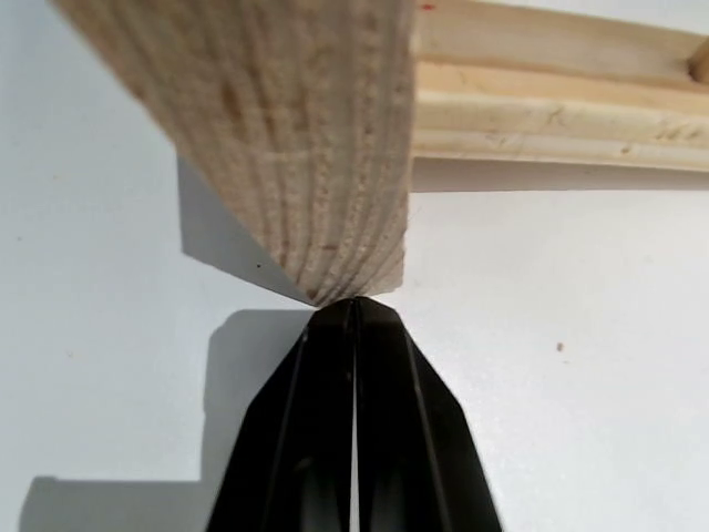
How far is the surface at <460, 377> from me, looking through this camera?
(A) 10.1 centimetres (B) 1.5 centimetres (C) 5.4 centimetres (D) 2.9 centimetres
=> A
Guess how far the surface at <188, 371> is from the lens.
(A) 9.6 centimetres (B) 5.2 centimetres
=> A
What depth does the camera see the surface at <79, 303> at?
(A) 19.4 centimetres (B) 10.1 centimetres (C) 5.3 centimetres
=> B
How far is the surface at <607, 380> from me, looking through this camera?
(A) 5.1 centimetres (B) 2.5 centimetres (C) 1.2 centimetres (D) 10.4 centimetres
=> D
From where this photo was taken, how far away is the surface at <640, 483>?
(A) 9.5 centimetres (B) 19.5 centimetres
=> A
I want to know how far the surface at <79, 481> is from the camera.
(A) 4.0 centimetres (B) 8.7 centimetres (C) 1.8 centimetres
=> B
